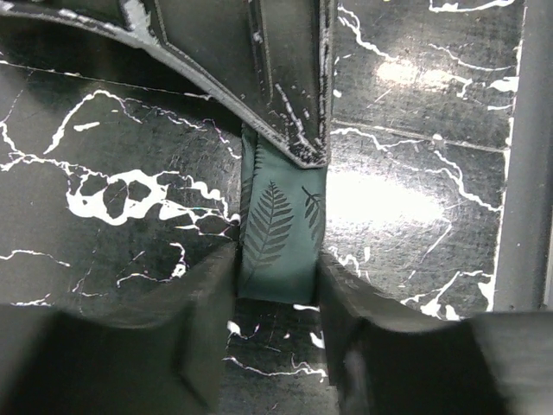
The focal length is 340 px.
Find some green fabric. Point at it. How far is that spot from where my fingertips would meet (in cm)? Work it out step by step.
Where the fingertips would meet: at (273, 254), depth ≈ 14.9 cm
Green fabric: at (282, 218), depth ≈ 13.4 cm
Forward = object depth - fingertip depth = 13.4 - 14.9 = -1.5 cm
Right of the fingertips ≈ 0.4 cm
Down from the fingertips ≈ -1.6 cm
Straight-line distance = √(forward² + right² + down²) = √((-1.5)² + 0.4² + (-1.6)²) = 2.2 cm
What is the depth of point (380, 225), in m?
0.158
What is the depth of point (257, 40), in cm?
11.5
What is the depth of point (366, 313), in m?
0.076
